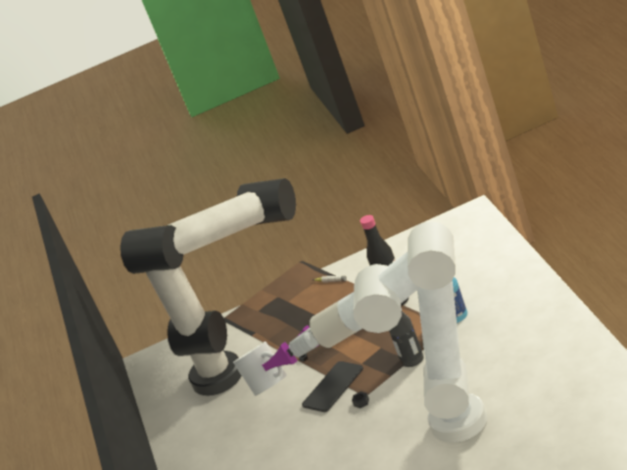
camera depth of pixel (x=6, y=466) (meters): 4.82
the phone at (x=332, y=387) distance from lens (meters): 3.09
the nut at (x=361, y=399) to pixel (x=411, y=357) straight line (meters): 0.15
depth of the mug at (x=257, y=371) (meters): 2.79
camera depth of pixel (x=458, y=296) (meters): 3.13
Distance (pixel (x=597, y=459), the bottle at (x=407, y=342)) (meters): 0.53
